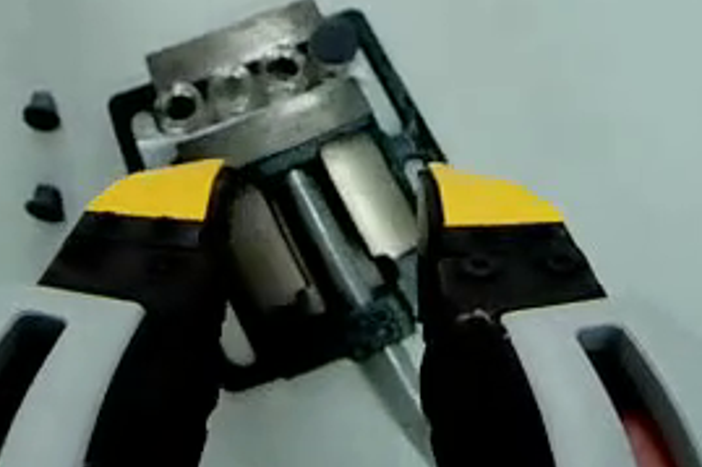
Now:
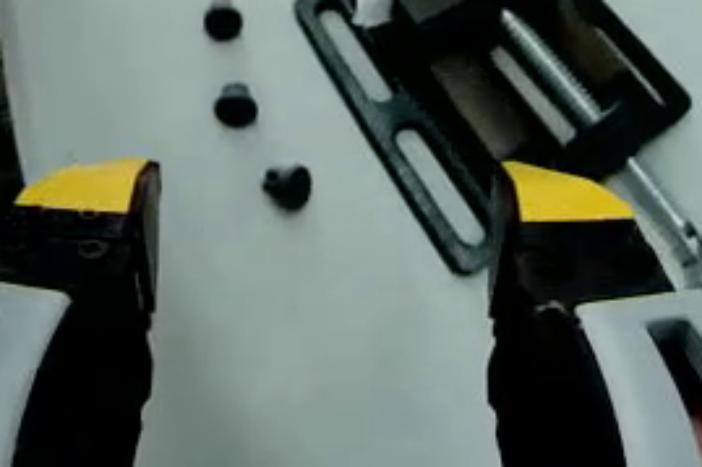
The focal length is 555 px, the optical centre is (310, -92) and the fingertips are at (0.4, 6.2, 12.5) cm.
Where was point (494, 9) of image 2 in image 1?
[284, 169]
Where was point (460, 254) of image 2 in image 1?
[238, 375]
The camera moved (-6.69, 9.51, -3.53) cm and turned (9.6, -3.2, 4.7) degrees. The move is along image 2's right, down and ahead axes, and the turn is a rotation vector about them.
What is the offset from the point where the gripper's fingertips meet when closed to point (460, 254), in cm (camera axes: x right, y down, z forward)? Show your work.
Same point in image 1: (238, 375)
Lens distortion: too large to triangulate
Depth ≈ 17.1 cm
Right of the camera ≈ 5.5 cm
Down from the camera ≈ 12.8 cm
From the fingertips = (right, down, depth) - fingertips = (5.5, 12.8, 17.1) - (0.4, 6.2, 12.5) = (5.1, 6.6, 4.6) cm
Would the fingertips close on that exact spot? no
